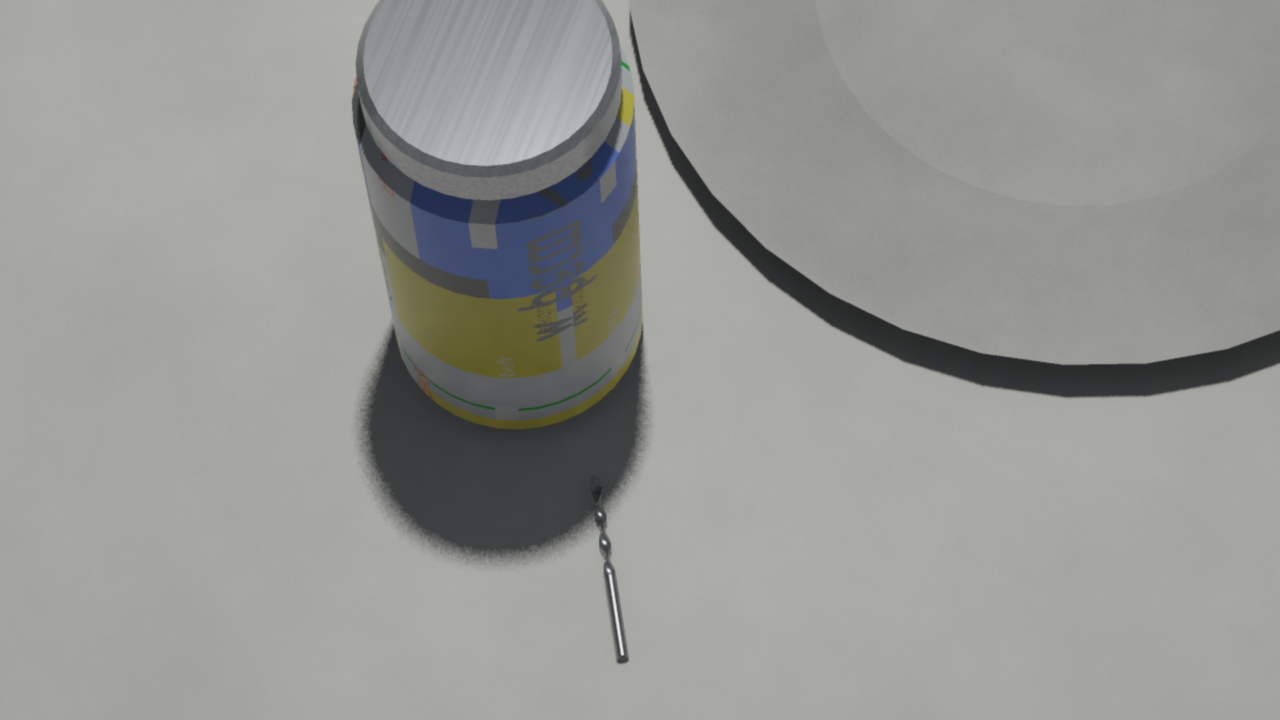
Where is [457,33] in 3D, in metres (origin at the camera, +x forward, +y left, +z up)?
(0.739, 0.043, 0.077)

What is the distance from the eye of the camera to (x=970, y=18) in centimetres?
90.2

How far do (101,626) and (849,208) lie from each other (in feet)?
0.76

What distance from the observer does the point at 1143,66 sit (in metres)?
0.89

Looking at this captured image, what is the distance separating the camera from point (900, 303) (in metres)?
0.85

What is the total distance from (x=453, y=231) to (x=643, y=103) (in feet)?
0.53

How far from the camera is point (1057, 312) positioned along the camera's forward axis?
852 mm

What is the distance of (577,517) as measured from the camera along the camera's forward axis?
842mm

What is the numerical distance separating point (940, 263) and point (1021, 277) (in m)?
0.02

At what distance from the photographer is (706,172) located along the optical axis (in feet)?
2.85

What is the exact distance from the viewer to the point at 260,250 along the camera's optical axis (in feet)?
2.88

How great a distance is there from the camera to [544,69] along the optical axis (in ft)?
2.41

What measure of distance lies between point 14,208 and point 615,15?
18.0cm

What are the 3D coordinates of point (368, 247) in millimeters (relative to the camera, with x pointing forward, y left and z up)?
(878, 76, 31)

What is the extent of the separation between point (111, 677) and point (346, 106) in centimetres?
18.0

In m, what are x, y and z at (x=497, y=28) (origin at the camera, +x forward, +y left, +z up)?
(0.740, 0.033, 0.078)

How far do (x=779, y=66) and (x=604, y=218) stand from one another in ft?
0.47

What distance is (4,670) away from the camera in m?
0.83
